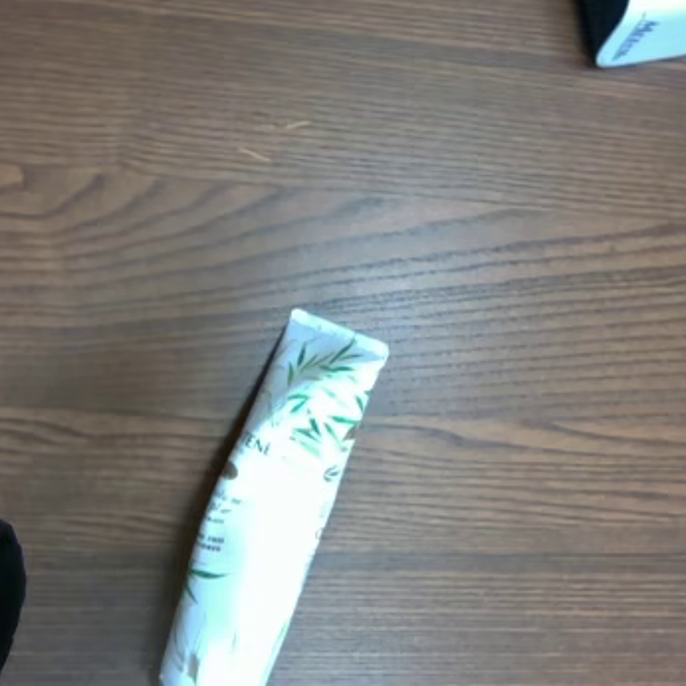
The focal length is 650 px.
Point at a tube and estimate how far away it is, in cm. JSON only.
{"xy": [274, 498], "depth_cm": 29.3}
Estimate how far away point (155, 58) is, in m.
0.337
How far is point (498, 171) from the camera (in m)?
0.365
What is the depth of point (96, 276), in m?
0.327
